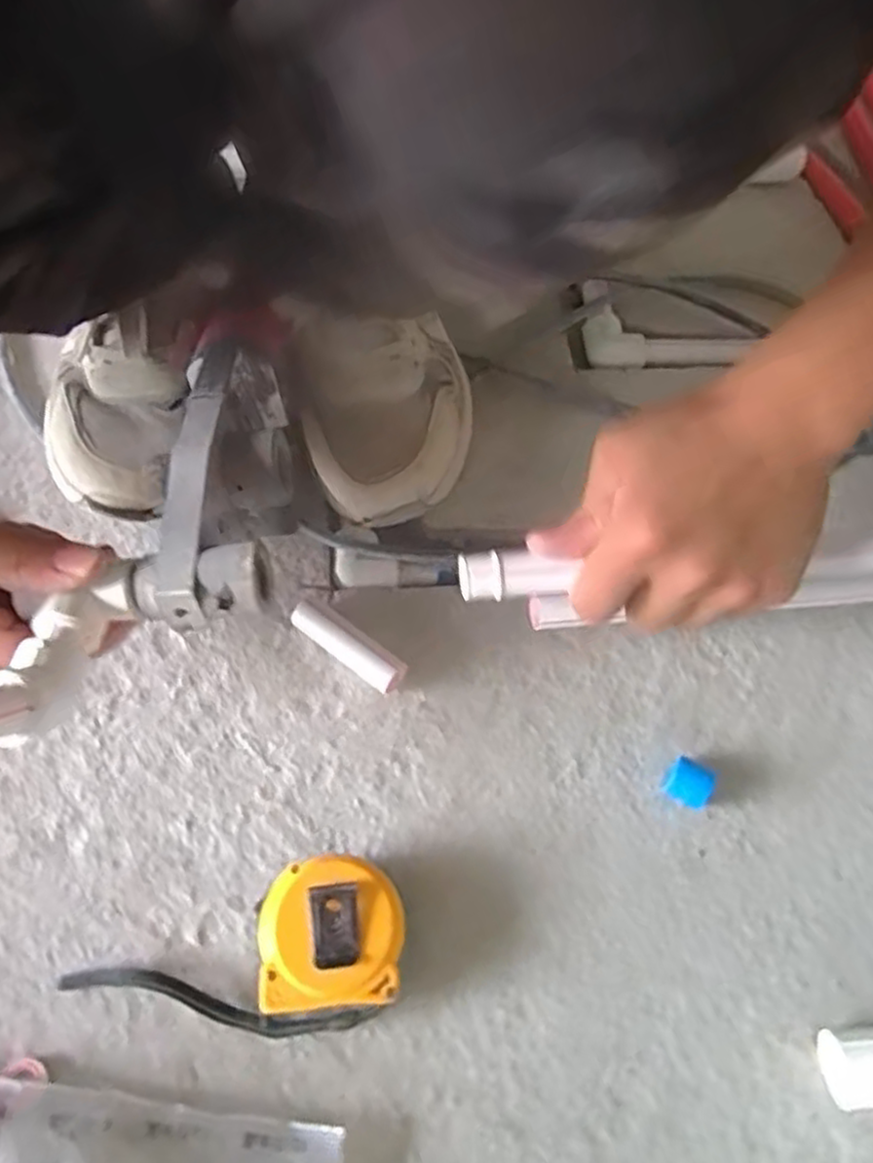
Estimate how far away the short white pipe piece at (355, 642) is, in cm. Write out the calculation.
Opposite edges: (296, 605), (399, 684)
Real size ≈ 7.4 cm
Size in pixels = √((399 - 296)² + (684 - 605)²) = 130 px
Focal length ≈ 740 px
Depth = focal length · real size / size in pixels = 740 · 7.4 / 130 = 42.1 cm
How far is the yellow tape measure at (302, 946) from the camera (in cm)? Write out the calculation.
Opposite edges: (67, 990), (345, 854)
Real size ≈ 13.8 cm
Size in pixels = √((345 - 67)² + (990 - 854)²) = 309 px
Depth = focal length · real size / size in pixels = 740 · 13.8 / 309 = 33.0 cm
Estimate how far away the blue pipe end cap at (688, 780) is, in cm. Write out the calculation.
Opposite edges: (665, 772), (713, 795)
Real size ≈ 2.8 cm
Size in pixels = √((713 - 665)² + (795 - 772)²) = 53 px
Depth = focal length · real size / size in pixels = 740 · 2.8 / 53 = 39.1 cm
